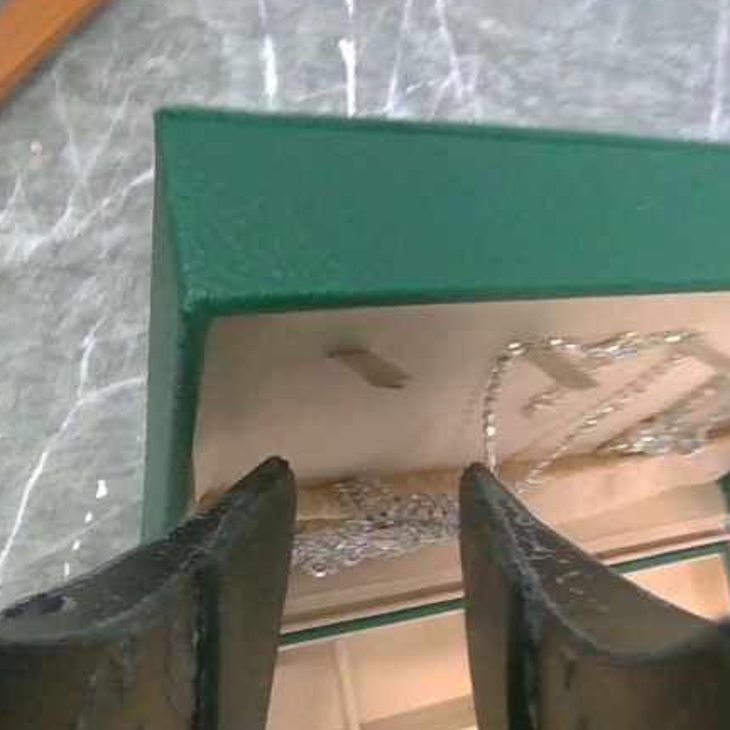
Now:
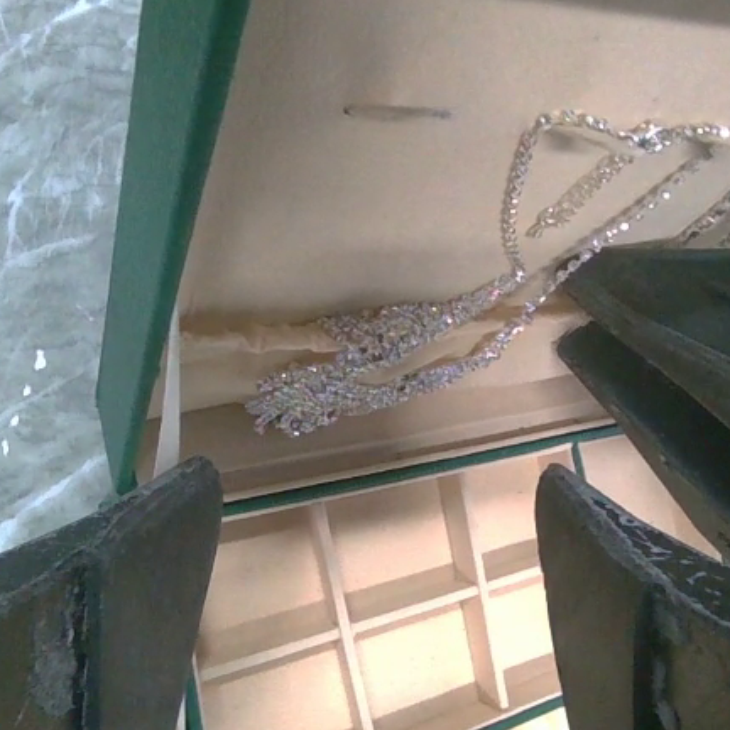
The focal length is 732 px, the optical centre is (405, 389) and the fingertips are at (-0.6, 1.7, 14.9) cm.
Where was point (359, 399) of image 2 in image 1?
[375, 549]
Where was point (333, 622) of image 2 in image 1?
out of view
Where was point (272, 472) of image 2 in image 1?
[303, 607]
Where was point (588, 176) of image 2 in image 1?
[569, 376]
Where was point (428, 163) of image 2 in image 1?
[409, 379]
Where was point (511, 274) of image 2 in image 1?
[513, 442]
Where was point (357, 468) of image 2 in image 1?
[375, 605]
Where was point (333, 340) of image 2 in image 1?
[344, 508]
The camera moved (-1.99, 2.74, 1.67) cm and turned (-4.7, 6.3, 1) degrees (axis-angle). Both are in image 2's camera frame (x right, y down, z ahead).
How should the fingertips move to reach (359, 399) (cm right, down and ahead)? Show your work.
Match in image 1: (375, 549)
Lens distortion: small
With the camera's turn undone = (375, 549) rotated by (4.7, -6.3, -1) degrees = (297, 490)
Parallax in y = 490 - 399 = 91 px
Pixels from centre = 490 - 389 = 101 px
Depth = (focal length * move down - pixels from centre * move ahead) / parallax = (732 * 2.74 - 101 * 1.67) / 91 = (2005.68 - 168.67) / 91 = 1837.01 / 91 = 20.2 cm
Right of the camera = (x - centre x) * depth / focal length = (359 - 405) * 20.2 / 732 = -1.3 cm
Down from the camera = (y - centre y) * depth / focal length = (399 - 389) * 20.2 / 732 = 0.3 cm
From the fingertips = (right, down, depth) - fingertips = (-1.3, 0.3, 20.2) - (-0.6, 1.7, 14.9) = (-0.7, -1.4, 5.3) cm
Between the fingers? no
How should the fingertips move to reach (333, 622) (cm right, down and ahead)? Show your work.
Match in image 1: out of view, so can't triangulate
Depth by eye: about 22.7 cm
Right of the camera = (x - centre x) * depth / focal length = (333 - 405) * 22.7 / 732 = -2.2 cm
Down from the camera = (y - centre y) * depth / focal length = (622 - 389) * 22.7 / 732 = 7.2 cm
From the fingertips = (right, down, depth) - fingertips = (-2.2, 7.2, 22.7) - (-0.6, 1.7, 14.9) = (-1.6, 5.5, 7.8) cm
Between the fingers? no
